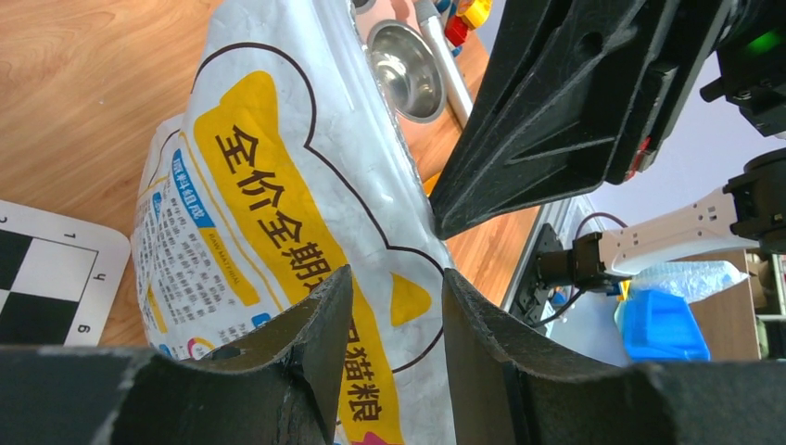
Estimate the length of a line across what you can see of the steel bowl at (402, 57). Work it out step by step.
True size: about 13.3 cm
Edge pixels: (378, 23), (436, 117)
Apparent size = sqrt((436 - 378)^2 + (117 - 23)^2) = 110 px
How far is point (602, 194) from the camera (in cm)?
92.1
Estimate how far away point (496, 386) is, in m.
0.068
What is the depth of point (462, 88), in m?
0.611
